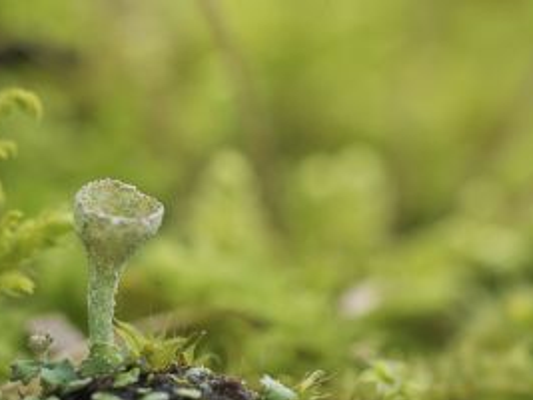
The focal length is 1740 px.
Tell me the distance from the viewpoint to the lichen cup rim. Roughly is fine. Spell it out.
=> one hundred thirty-seven millimetres
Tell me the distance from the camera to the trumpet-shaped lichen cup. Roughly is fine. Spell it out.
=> one hundred thirty-seven millimetres
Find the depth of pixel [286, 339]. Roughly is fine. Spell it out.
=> one hundred ninety-six millimetres
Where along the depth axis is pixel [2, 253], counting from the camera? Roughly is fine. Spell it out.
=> one hundred fifty-one millimetres
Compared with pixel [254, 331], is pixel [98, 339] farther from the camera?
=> no
